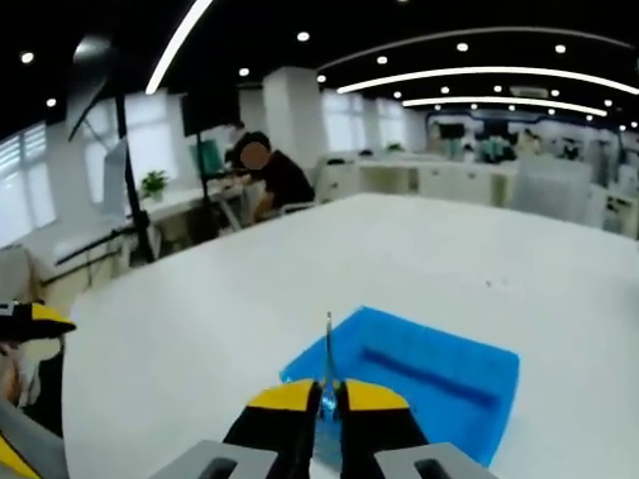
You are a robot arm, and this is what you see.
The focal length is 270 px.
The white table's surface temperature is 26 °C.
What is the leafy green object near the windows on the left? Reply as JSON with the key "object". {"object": "potted plant"}
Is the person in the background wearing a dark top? Yes, a dark top.
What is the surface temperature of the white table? 26 °C
Between pixel (286,338) and pixel (146,124), what's closest to the camera? Pixel (286,338).
Find the distance between pixel (273,393) and the camera. Approximately 8.5 cm.
Checking: how far is the blue container @ (437,375) from my camera right now? Approximately 21.9 cm.
Pixel (458,288) — depth? Approximately 37.4 cm.
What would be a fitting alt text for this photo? A gripper with yellow-and-black fingers reaches over a white table in a busy office.
